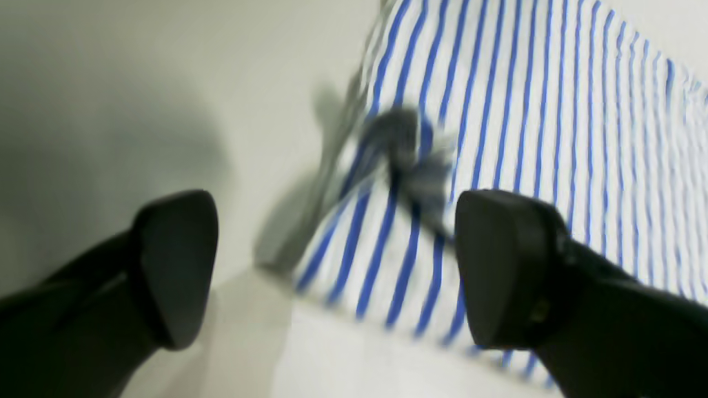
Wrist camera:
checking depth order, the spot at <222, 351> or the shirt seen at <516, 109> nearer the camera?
spot at <222, 351>
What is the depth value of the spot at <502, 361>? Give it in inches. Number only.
8.1
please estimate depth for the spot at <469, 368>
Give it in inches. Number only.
7.8
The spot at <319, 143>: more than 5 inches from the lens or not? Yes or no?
Yes
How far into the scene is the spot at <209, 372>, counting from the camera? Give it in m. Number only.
0.150
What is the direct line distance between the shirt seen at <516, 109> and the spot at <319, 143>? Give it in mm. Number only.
163
